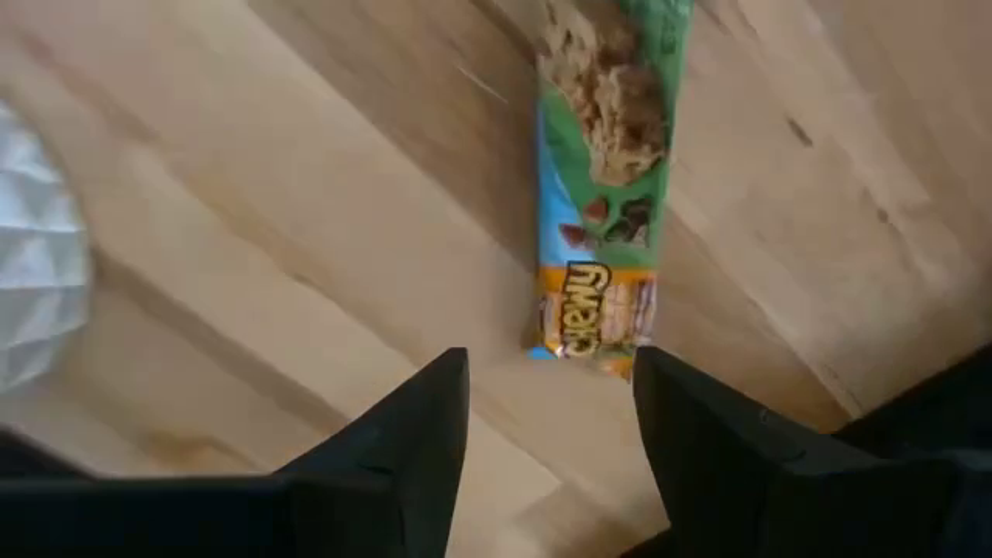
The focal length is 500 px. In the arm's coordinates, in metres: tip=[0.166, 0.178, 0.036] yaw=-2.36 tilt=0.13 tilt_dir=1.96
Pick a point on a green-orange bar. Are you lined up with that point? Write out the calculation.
Green-orange bar: at (603, 185)
Spot straight below the gripper: (548, 276)
Offset right in the image: about 0.013 m
Offset up in the image: about 0.030 m
Image right, in the arm's axes = (cos(yaw), sin(yaw)) = (cos(-2.36), sin(-2.36)) = (-0.710, -0.704)
Image up, in the arm's axes = (-sin(yaw), cos(yaw)) = (0.704, -0.710)
Move = offset right * image right + offset up * image up = 0.013 * (-0.710, -0.704) + 0.030 * (0.704, -0.710) = (0.012, -0.030) m
Target = tip + move = (0.166, 0.178) + (0.012, -0.030) = (0.178, 0.148) m
Distance to move = sqrt(0.012^2 + (-0.030)^2) = 0.032 m
Lined up (within 0.02 m)? 0.032 >= 0.02, so no
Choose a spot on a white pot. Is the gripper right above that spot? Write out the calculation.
White pot: at (31, 265)
Spot straight below the gripper: (548, 276)
Offset right in the image: about -0.136 m
Offset up in the image: about 0.011 m
Image right, in the arm's axes = (cos(yaw), sin(yaw)) = (cos(-2.36), sin(-2.36)) = (-0.710, -0.704)
Image up, in the arm's axes = (-sin(yaw), cos(yaw)) = (0.704, -0.710)
Move = offset right * image right + offset up * image up = -0.136 * (-0.710, -0.704) + 0.011 * (0.704, -0.710) = (0.104, 0.088) m
Target = tip + move = (0.166, 0.178) + (0.104, 0.088) = (0.270, 0.266) m
Distance to move = sqrt(0.104^2 + 0.088^2) = 0.136 m
Lined up (within 0.02 m)? 0.136 >= 0.02, so no
